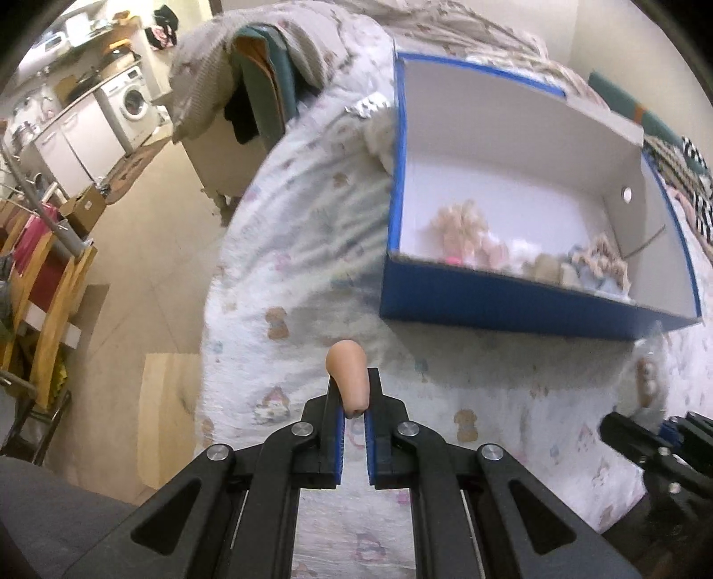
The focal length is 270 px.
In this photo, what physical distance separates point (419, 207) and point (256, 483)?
0.273 meters

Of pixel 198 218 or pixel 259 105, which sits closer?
pixel 259 105

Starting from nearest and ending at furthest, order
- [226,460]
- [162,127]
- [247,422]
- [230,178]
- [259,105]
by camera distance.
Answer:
[226,460]
[247,422]
[259,105]
[230,178]
[162,127]

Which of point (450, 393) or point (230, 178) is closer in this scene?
point (450, 393)

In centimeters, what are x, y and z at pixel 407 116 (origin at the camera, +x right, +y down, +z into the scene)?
(6.0, -20.6, 24.8)

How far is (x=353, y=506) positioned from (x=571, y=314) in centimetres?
20.5

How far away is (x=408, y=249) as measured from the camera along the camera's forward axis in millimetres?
253

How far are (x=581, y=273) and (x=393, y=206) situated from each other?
0.678 feet

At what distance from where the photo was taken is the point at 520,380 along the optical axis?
0.648ft

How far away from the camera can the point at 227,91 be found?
406mm

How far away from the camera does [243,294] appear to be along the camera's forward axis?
244mm

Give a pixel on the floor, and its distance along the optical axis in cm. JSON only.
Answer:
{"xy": [147, 250], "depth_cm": 95.1}

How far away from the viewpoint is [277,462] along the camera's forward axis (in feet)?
0.211

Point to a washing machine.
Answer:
[134,96]

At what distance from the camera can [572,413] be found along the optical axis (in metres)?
0.175

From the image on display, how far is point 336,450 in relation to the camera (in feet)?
0.244

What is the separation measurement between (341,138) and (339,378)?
37.8cm

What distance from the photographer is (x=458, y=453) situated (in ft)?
0.233

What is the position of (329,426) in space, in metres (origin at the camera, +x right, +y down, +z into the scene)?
(-0.008, 0.041, 0.084)
